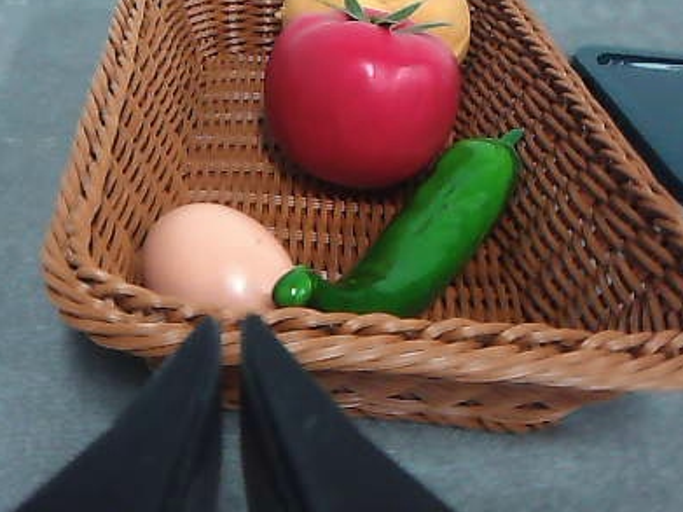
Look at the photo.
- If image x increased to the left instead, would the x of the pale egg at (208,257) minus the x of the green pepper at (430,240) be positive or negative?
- positive
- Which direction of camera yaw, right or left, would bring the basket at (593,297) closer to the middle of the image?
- right
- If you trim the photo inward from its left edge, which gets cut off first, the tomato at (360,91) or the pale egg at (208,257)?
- the pale egg
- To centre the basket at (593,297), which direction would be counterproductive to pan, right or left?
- left
